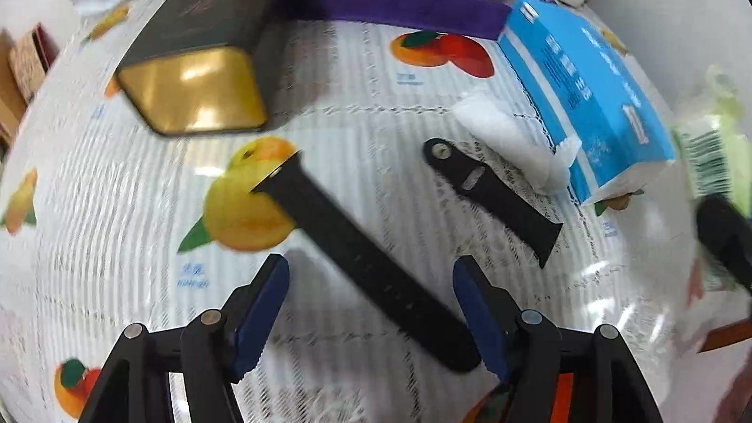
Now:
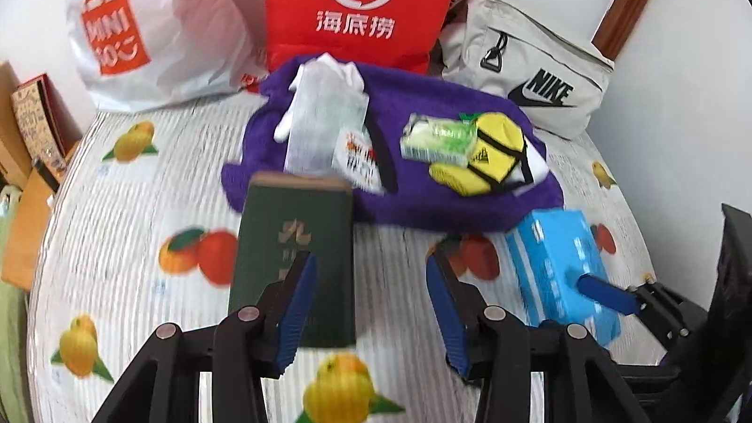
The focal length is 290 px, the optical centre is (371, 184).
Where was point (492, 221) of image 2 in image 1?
[473, 13]
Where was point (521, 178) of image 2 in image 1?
out of view
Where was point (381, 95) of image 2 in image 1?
out of view
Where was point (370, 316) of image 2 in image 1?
[311, 94]
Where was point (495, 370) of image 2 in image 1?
on the gripper
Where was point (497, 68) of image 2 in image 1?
out of view
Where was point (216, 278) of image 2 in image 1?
hidden
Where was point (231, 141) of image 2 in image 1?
out of view
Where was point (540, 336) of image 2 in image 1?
on the gripper
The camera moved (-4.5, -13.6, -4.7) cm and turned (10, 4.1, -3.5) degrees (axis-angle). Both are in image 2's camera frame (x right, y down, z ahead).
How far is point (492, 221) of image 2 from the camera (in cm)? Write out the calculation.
Same point in image 1: (473, 13)
Lens distortion: too large to triangulate
Estimated depth ≈ 27.3 cm
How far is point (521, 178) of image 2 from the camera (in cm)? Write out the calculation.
Same point in image 1: out of view, so can't triangulate
Estimated depth ≈ 29.5 cm
